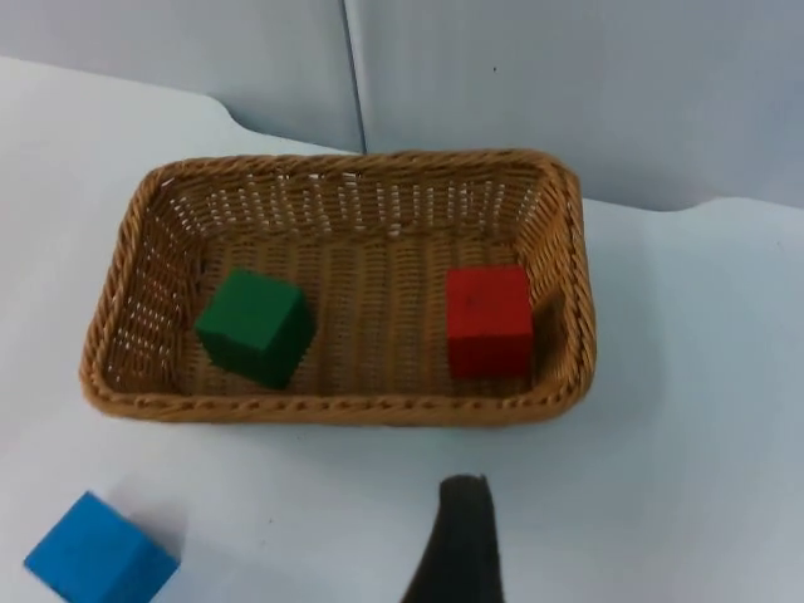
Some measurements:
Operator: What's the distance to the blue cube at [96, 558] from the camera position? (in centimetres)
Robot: approx. 40.0 centimetres
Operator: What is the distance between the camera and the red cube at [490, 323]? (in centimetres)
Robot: approx. 44.0 centimetres
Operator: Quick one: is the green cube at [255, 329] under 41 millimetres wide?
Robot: no
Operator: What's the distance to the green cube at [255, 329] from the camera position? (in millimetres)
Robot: approx. 452 millimetres
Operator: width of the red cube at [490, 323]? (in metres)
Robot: approx. 0.048 metres
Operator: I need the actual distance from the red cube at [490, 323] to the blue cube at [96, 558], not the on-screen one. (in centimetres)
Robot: approx. 24.5 centimetres
